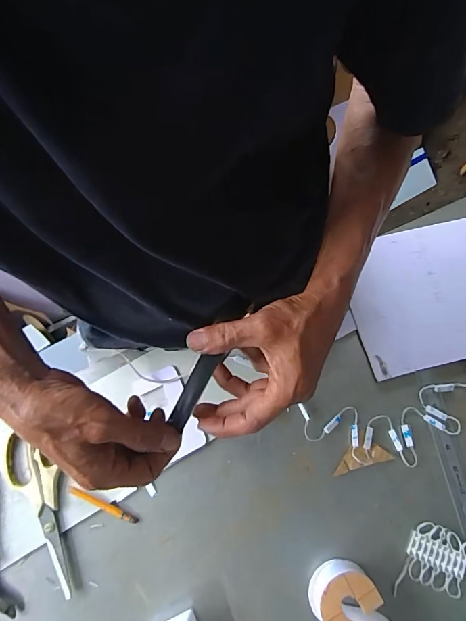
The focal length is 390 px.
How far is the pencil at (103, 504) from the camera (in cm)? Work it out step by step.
Edge pixels: (69, 487), (138, 521)
Physical size parallel to the image plane ≈ 8.8 cm
Size in the image = √((138 - 69)² + (521 - 487)²) = 77 px
Depth = focal length · physical size / size in the image = 390 · 8.8 / 77 = 44.6 cm
